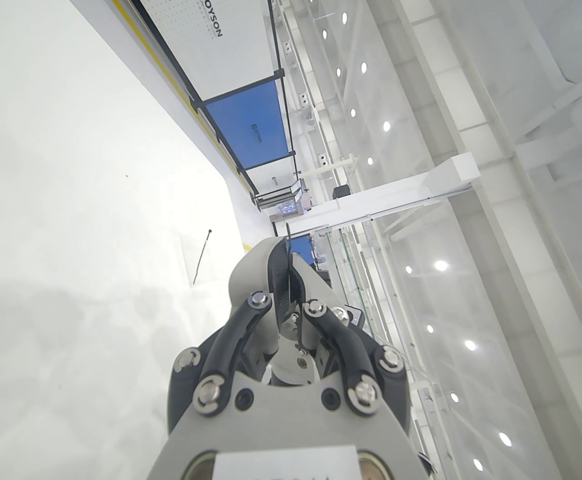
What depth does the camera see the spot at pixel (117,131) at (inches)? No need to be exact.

11 inches

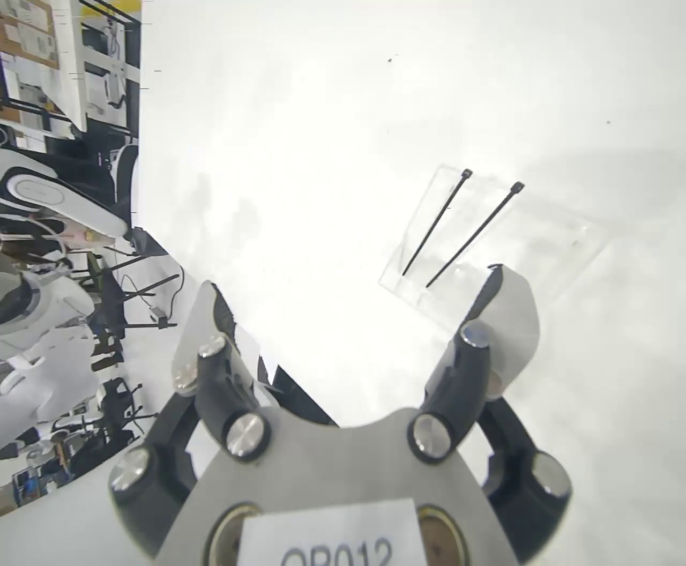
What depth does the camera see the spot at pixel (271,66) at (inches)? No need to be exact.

11 inches

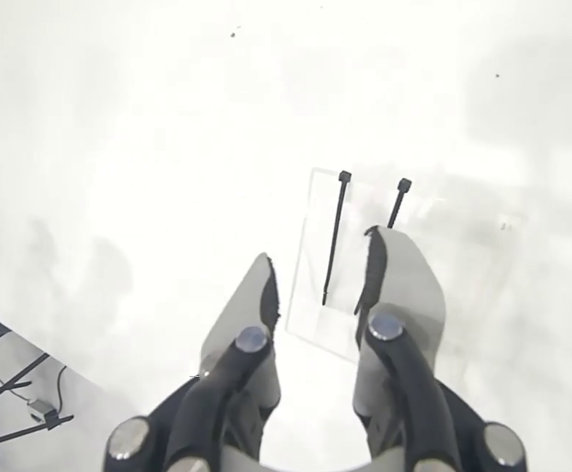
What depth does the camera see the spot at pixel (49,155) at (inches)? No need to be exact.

14 inches

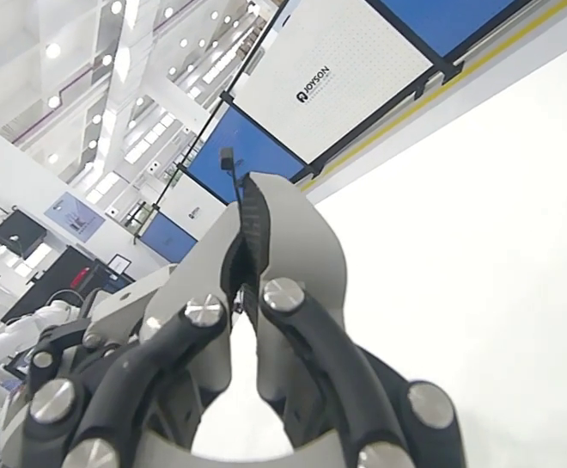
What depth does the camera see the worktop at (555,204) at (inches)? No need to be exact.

12 inches

